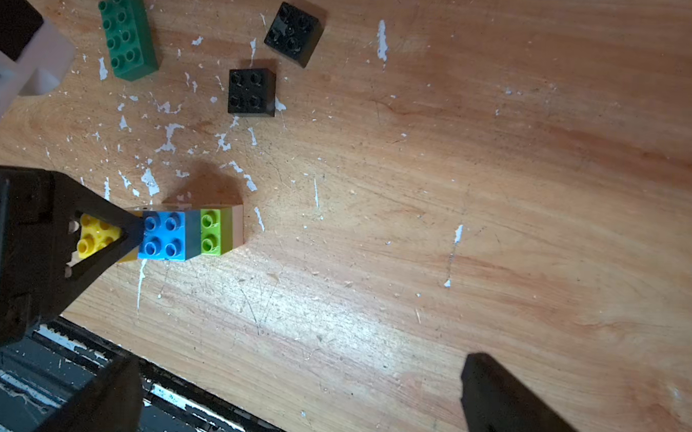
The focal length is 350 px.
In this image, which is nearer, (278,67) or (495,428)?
(495,428)

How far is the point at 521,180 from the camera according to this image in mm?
247

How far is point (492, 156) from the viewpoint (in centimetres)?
24.8

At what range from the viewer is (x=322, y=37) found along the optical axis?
0.254 meters

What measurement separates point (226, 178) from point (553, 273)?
243 millimetres

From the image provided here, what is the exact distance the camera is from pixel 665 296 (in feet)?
0.799

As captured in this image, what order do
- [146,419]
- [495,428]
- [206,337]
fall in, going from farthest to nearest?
[146,419] > [206,337] > [495,428]

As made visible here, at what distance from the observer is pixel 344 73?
255 millimetres

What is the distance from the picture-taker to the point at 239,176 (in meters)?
0.275

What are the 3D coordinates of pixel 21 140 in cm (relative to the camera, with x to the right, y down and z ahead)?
(-33.2, -7.0, 30.5)

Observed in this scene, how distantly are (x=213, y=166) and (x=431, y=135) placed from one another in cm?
17.5

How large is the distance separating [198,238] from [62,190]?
95 millimetres

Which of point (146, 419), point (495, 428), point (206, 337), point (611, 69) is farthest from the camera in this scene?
point (146, 419)

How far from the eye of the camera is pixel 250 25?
10.29 inches

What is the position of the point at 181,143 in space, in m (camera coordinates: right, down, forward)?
(-0.144, -0.059, 0.280)

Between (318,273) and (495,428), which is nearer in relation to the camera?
(495,428)

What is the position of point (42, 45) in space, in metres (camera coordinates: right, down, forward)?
(-0.151, -0.079, 0.146)

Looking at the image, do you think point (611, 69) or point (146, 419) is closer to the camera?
point (611, 69)

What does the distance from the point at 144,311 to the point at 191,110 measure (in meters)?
0.174

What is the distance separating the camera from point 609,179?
0.787 feet

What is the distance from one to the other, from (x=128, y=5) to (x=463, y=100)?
0.279 meters

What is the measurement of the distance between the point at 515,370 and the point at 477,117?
0.529 ft

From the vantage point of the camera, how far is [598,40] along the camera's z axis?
0.232 metres
